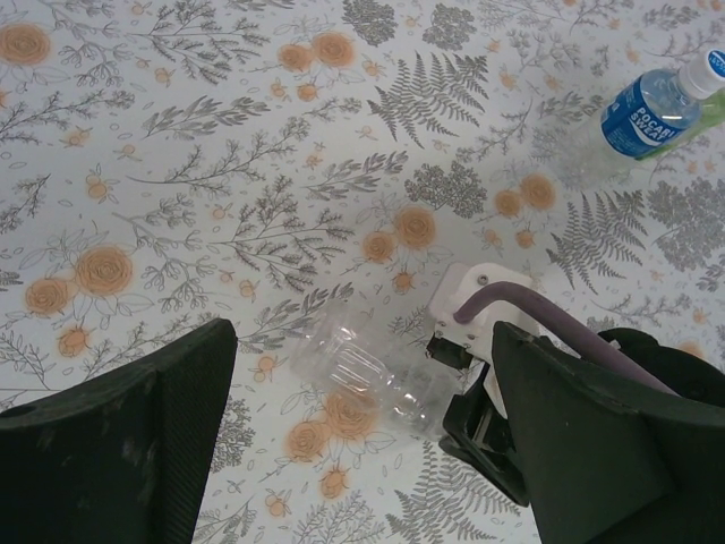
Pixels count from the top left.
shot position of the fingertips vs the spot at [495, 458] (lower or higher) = higher
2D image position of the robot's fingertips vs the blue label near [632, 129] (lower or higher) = lower
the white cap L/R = right
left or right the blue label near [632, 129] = right
